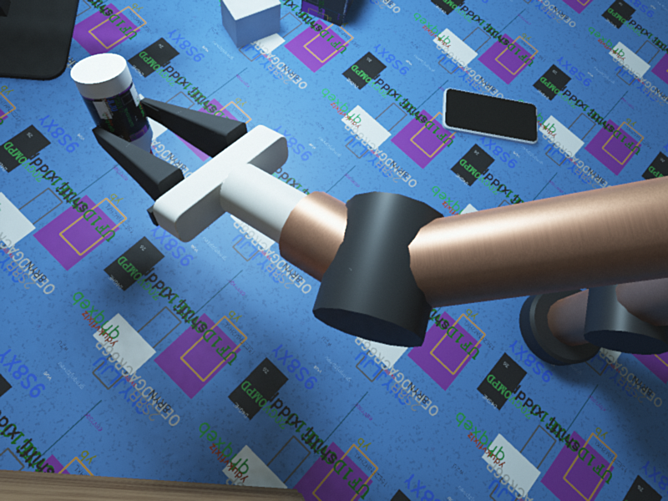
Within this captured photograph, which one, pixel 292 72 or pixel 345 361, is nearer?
pixel 345 361

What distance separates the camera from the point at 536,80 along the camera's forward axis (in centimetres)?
77.1

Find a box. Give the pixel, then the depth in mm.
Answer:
(250,19), 676 mm

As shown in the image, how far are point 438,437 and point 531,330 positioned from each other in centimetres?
17.2

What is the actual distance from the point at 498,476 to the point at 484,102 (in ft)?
1.670

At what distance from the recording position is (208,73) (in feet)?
2.276

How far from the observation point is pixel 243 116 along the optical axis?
0.680m

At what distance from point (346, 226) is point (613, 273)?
0.160 m

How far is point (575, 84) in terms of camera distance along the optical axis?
0.780 meters

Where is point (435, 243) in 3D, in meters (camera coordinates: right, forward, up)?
(0.062, 0.304, 0.004)

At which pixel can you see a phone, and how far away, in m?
(489, 116), 0.728 m

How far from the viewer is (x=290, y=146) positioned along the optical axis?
26.61 inches

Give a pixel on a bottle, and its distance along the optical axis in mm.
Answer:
(113, 98), 421 mm

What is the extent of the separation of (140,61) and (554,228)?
61.5 centimetres

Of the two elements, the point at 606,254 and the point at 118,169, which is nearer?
the point at 606,254

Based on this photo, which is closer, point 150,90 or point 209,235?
point 209,235

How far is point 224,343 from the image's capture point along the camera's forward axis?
58.3 cm

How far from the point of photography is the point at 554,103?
76.2 cm

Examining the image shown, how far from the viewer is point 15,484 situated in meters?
0.434

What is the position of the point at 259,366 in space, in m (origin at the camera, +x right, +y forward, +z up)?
(-0.087, 0.580, -0.136)
